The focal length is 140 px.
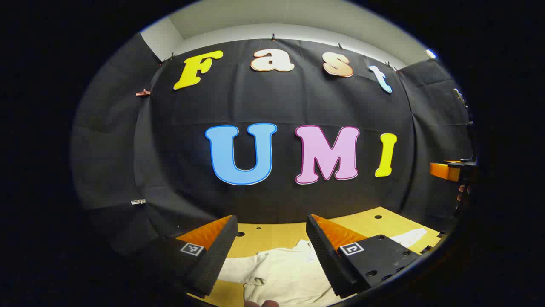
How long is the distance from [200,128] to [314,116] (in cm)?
54.6

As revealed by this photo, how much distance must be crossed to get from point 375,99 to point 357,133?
13.22 inches

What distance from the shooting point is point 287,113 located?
59.2cm

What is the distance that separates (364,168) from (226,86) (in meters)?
0.886

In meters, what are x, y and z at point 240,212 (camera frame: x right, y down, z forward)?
(-0.171, 0.348, 0.682)

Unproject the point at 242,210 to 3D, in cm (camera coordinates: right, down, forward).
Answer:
(-15.8, 33.3, 68.0)

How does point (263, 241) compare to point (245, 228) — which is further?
point (245, 228)

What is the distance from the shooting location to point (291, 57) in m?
0.585

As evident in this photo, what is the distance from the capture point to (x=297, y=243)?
513 mm

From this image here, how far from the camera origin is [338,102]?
0.596 metres

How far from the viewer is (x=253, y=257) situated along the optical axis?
409mm

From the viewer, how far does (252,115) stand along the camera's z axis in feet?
1.927

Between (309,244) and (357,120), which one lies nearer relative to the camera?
(309,244)

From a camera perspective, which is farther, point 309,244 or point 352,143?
point 352,143

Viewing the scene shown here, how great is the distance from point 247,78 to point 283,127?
354 millimetres

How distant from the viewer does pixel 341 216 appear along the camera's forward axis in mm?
708

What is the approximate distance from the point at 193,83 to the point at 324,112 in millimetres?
728

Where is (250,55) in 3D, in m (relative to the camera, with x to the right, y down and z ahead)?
(-0.124, -0.669, 0.576)

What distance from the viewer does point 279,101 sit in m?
0.589

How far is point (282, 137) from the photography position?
60.2 cm

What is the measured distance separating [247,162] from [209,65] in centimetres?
68.6
